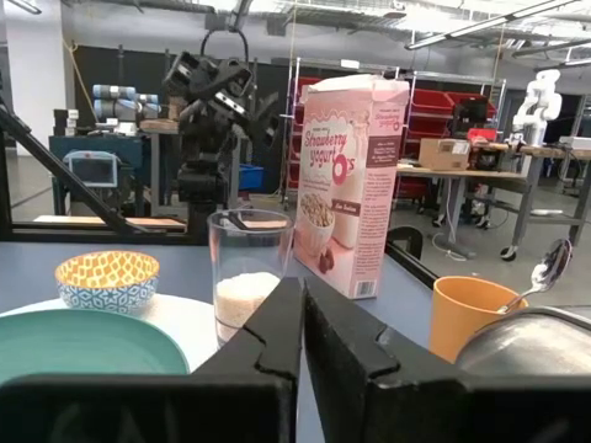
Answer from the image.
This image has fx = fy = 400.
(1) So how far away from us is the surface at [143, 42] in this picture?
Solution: Estimated at 446.1 cm.
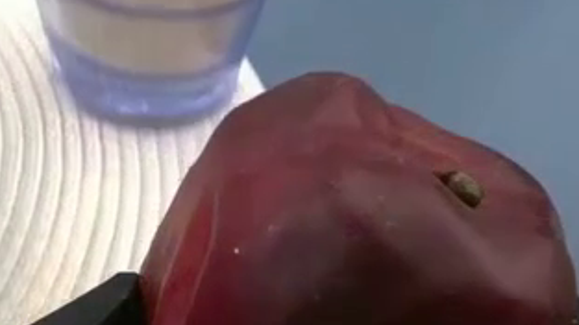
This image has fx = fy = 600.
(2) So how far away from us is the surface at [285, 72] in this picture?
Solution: Estimated at 21.3 cm.
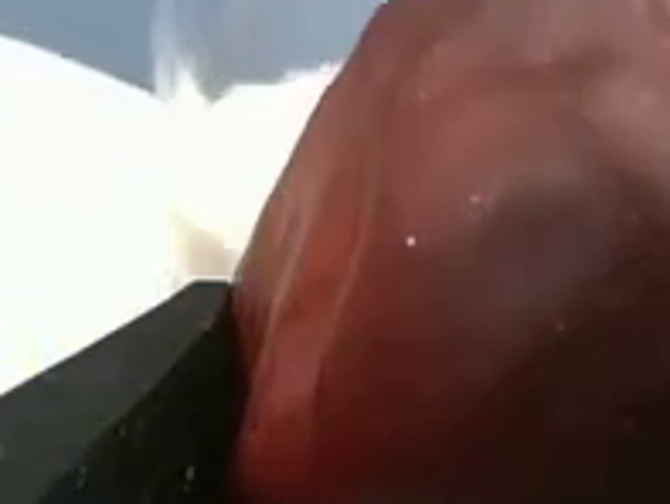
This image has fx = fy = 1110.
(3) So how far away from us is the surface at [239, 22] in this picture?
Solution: Estimated at 15.9 cm.
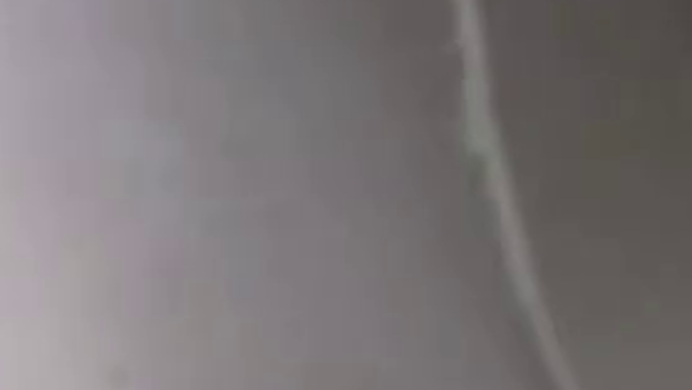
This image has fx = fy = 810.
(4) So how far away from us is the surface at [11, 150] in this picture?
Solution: Estimated at 5.4 cm.
